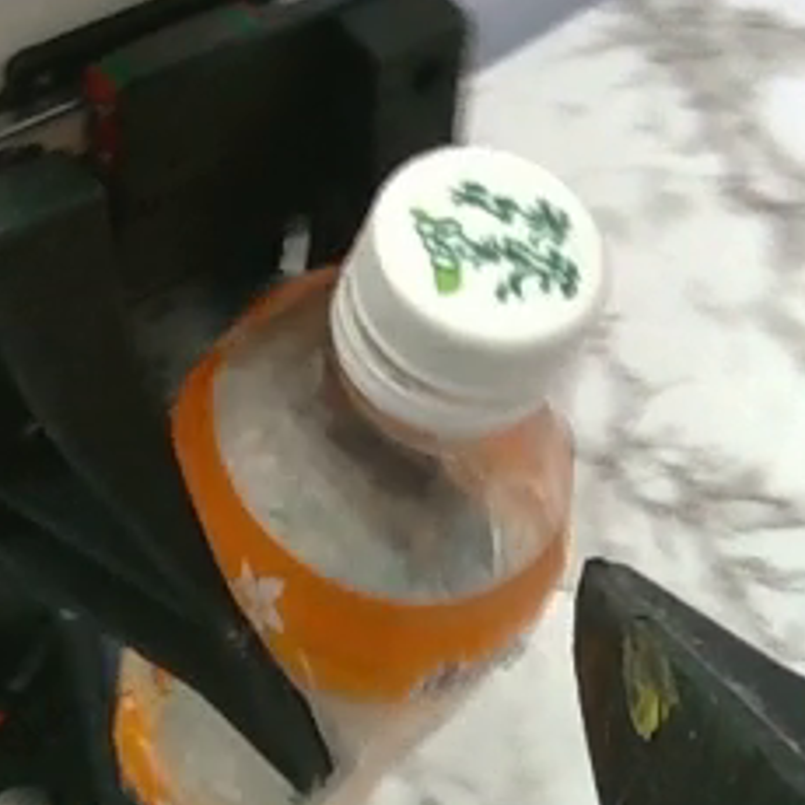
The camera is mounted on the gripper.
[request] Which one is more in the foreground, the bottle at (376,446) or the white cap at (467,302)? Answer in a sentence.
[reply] The nearer one is the white cap.
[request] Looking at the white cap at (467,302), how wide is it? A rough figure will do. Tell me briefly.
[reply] Maybe 1 in.
